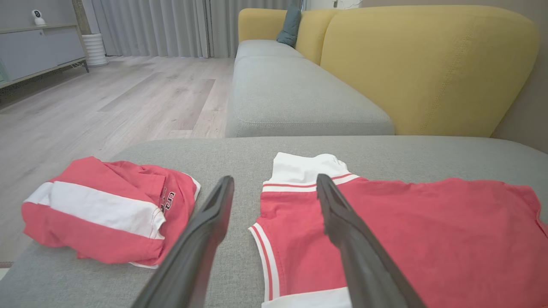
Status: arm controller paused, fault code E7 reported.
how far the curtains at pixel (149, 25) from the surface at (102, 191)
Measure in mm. 3895
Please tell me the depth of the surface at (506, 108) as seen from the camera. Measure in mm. 622
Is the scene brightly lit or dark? Brightly lit
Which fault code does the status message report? E7
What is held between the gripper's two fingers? Nothing
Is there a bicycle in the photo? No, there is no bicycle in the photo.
